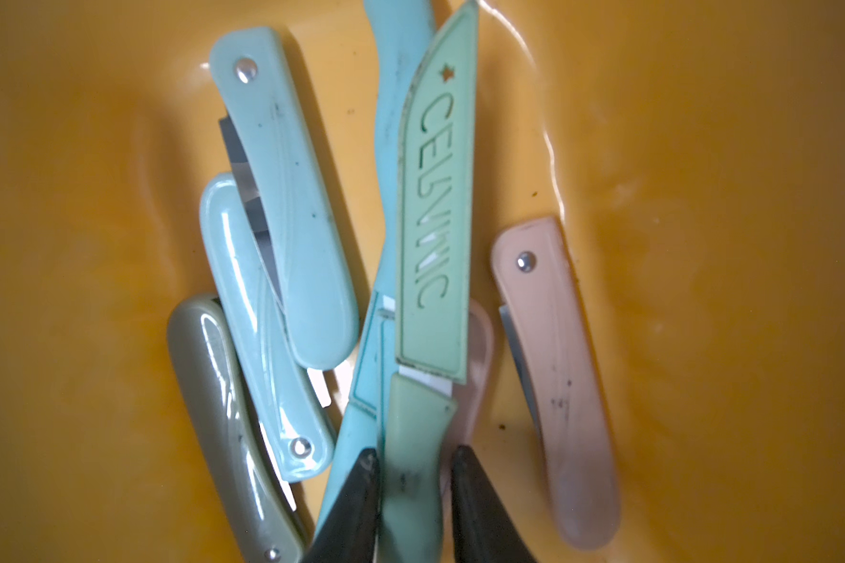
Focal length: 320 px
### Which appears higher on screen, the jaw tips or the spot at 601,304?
the spot at 601,304

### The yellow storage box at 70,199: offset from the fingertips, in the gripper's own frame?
left 9.5 cm / up 6.8 cm / forward 2.7 cm

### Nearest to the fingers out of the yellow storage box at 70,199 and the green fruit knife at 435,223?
green fruit knife

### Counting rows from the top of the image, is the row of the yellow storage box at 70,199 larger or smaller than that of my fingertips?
smaller

